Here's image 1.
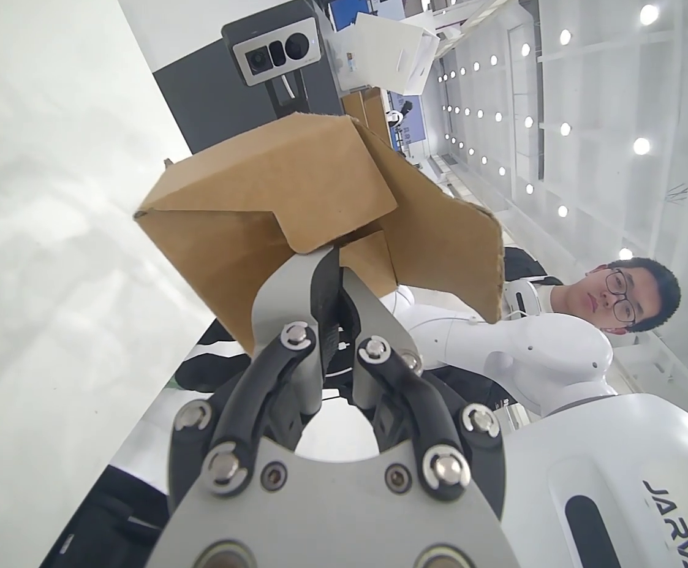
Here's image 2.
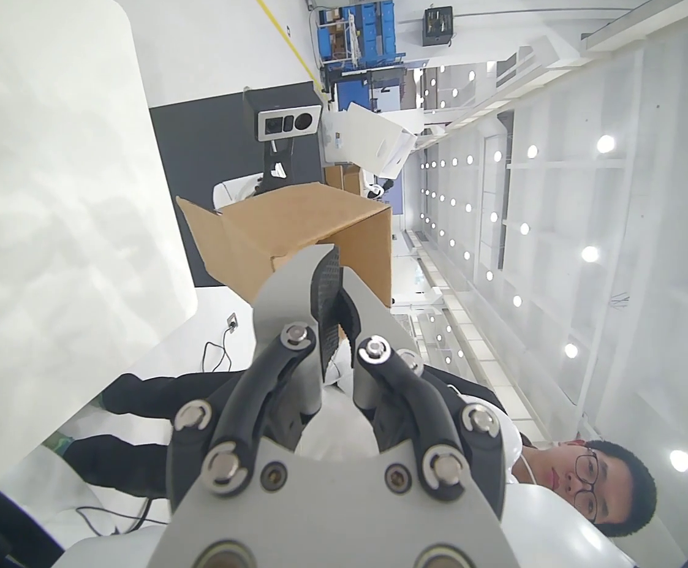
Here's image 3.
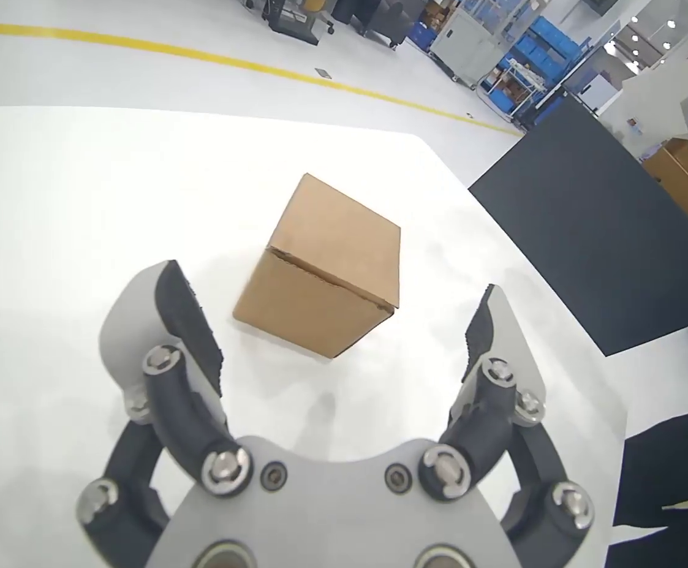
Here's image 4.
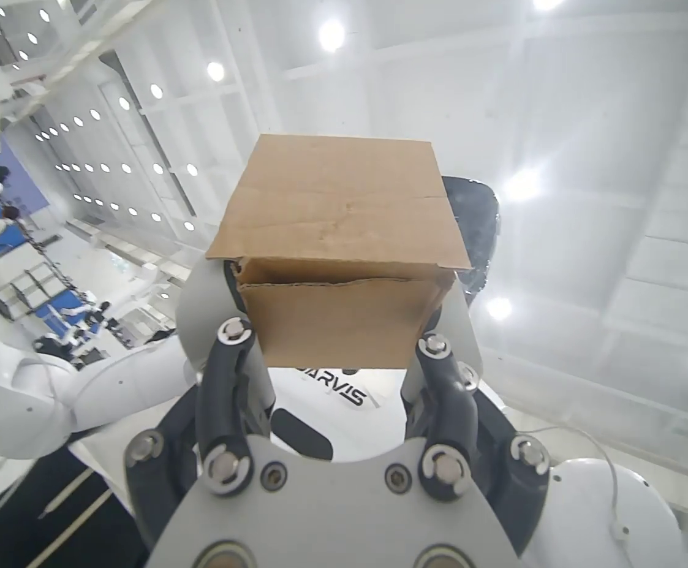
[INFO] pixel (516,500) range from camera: 0.065 m
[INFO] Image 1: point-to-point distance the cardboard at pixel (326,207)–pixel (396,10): 7.461 m
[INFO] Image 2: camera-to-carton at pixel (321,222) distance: 0.159 m
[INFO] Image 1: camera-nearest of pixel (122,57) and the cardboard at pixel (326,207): the cardboard at pixel (326,207)
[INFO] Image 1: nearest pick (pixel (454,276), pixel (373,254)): pixel (454,276)
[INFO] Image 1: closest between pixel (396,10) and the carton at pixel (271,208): the carton at pixel (271,208)
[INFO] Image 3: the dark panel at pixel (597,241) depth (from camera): 0.873 m
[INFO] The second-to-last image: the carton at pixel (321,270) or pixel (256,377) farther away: pixel (256,377)
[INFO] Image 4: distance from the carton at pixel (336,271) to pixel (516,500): 0.074 m
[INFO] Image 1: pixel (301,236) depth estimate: 0.100 m
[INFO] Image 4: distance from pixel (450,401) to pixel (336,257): 0.051 m
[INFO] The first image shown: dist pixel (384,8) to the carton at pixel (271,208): 7.408 m
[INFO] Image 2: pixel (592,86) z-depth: 3.632 m
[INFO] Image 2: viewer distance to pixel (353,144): 1.108 m
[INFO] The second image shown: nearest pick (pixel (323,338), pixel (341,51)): pixel (323,338)
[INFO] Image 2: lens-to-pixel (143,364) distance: 1.316 m
